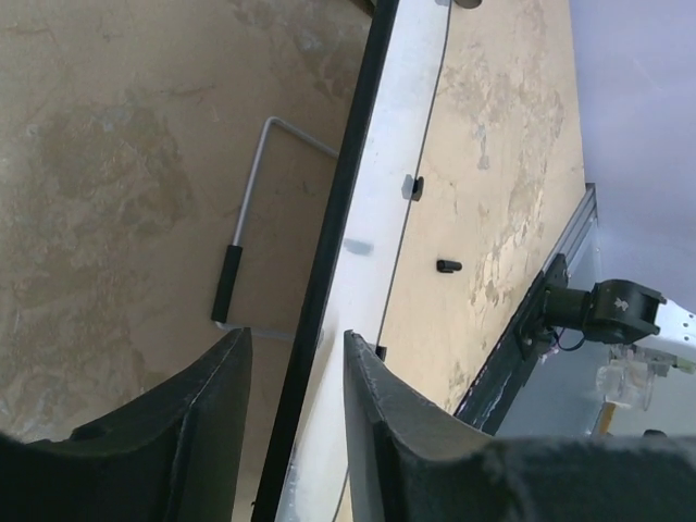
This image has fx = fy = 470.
Prompt: Please compare the spot at pixel (462,364) and the spot at pixel (333,73) and say which is nearer to the camera. Tell me briefly.
Response: It's the spot at pixel (333,73).

Prompt: What's the depth to the spot at pixel (524,159) in cm? Roughly is fine. Tell me briefly.
Response: It's 67 cm away.

Prompt: How much distance lies between the spot at pixel (333,73) and the spot at pixel (524,159), point to point in cm? Roughly is fine. Tell me briefly.
Response: 40 cm

Prompt: Let me check the distance from the spot at pixel (165,113) to the spot at pixel (203,260). Use cm. Roughly is fine. Tell me briefly.
Response: That's roughly 9 cm.

Prompt: What's the z-distance of the spot at pixel (203,260) from the camera in cm? Roughly is fine. Tell me briefly.
Response: 30 cm.

